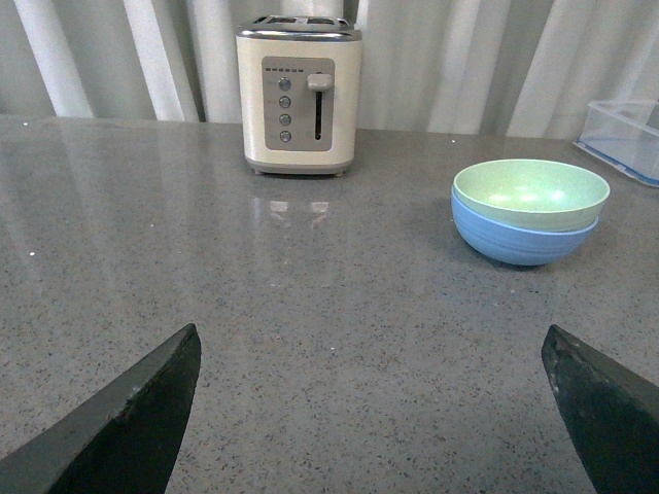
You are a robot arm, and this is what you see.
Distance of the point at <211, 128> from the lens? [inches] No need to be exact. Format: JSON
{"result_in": 31}

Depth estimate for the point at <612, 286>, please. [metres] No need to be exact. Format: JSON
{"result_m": 0.38}

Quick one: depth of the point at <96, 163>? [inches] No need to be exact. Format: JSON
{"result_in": 24}

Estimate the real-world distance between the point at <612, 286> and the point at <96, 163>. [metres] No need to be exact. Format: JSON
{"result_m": 0.68}

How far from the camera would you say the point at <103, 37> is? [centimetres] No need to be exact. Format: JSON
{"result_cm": 74}

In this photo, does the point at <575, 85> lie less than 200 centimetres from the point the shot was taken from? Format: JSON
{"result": true}

